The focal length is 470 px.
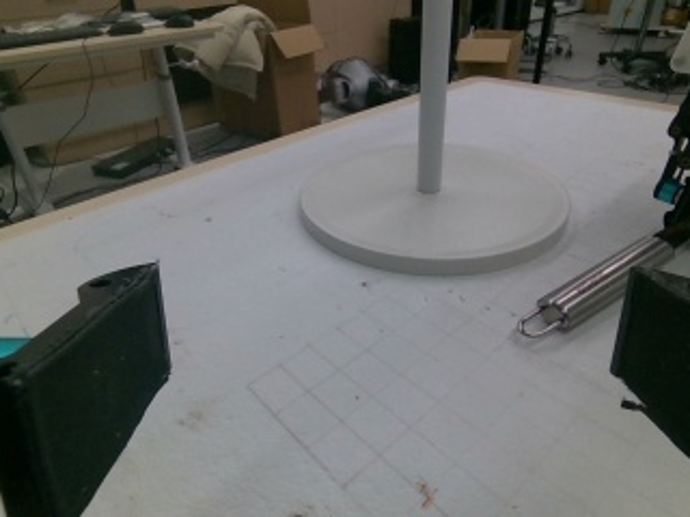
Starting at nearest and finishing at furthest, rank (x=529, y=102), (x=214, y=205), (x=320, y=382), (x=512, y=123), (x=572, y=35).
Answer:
1. (x=320, y=382)
2. (x=214, y=205)
3. (x=512, y=123)
4. (x=529, y=102)
5. (x=572, y=35)

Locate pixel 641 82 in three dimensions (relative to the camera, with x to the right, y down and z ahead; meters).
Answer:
(1.981, -1.175, 3.113)

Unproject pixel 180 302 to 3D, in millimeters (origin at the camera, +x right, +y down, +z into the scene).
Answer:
(-103, 28, 291)

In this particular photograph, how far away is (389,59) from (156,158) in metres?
1.816

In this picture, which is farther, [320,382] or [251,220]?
[251,220]

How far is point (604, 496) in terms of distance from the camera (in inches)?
6.97

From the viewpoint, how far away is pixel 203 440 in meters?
0.207

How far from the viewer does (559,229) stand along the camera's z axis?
0.322 metres

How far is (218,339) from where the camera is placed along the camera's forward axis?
10.27 inches

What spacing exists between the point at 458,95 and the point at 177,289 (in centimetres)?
50.1

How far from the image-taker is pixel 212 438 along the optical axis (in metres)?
0.208

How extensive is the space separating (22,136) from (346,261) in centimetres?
182.0

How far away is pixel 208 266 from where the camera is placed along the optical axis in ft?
1.061

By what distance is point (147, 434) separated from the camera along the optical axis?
0.211m

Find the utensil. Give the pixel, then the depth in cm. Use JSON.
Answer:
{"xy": [602, 283], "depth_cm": 26.4}

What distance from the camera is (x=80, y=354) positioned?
64 millimetres

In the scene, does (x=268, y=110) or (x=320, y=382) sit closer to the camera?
(x=320, y=382)

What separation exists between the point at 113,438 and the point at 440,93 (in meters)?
0.312
